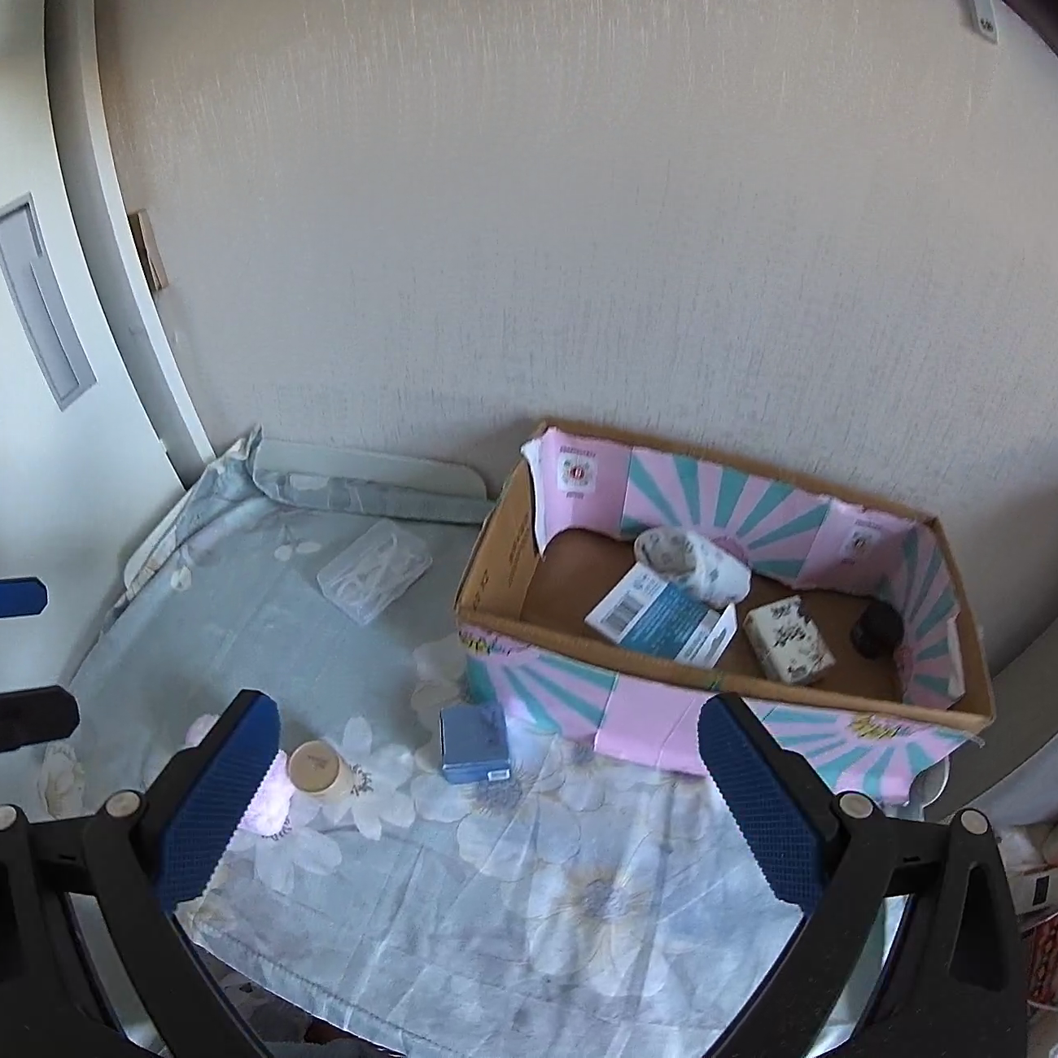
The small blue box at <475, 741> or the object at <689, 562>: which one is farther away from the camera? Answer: The object at <689, 562>, it's more distant.
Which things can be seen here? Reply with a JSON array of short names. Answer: ["open cardboard box with pink and teal pattern", "blue and white packet", "rolled white patterned item", "small black and white patterned box", "round black object", "small blue box", "clear plastic container", "small beige cylinder", "fluffy pale pink object", "floral cloth", "gripper fingers"]
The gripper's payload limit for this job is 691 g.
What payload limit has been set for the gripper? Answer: 691 g
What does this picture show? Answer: A gripper with blue pads is held over a table with a pale floral cloth, on which there are a few small items and an open cardboard box decorated in pink and teal with more objects inside.
